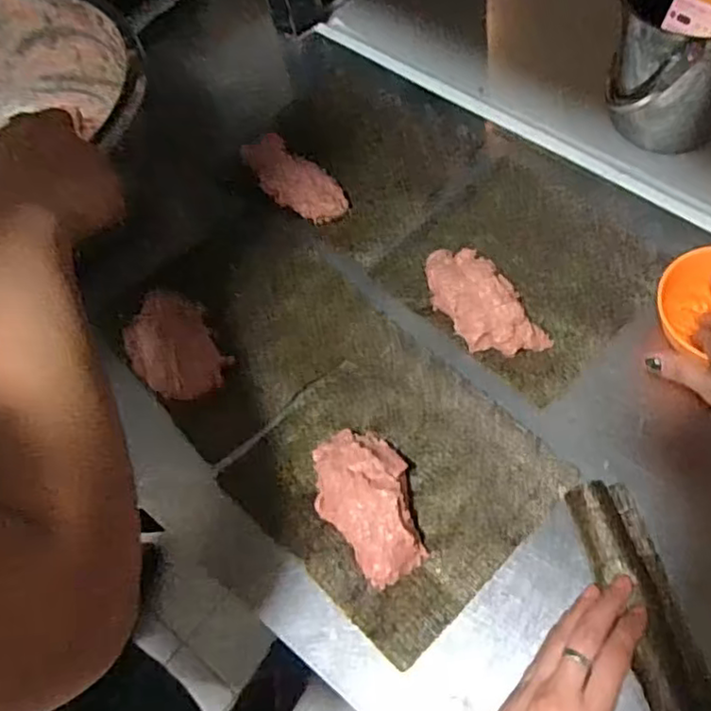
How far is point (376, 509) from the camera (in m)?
0.458
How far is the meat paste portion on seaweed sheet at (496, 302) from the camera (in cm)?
55.0
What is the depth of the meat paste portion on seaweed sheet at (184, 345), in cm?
54.9
